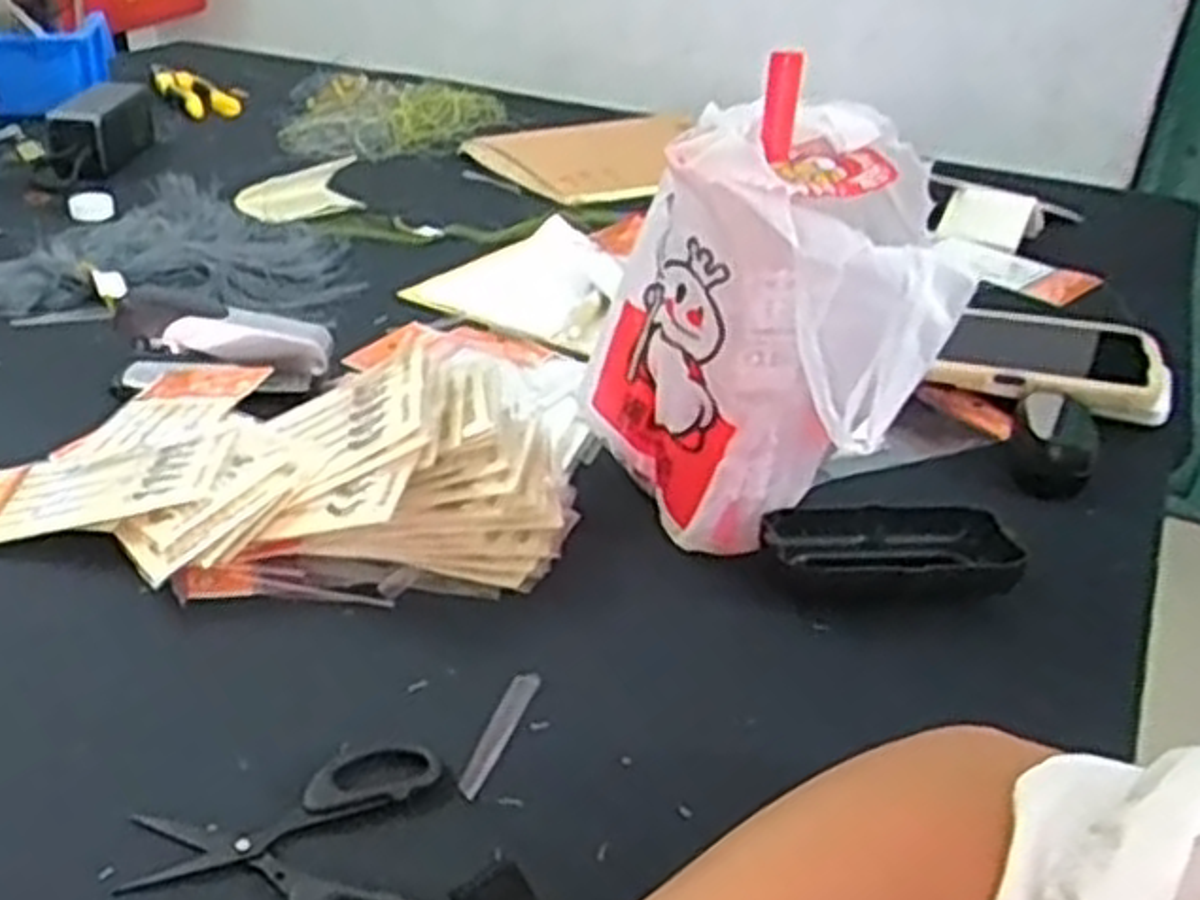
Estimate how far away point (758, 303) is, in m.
0.47
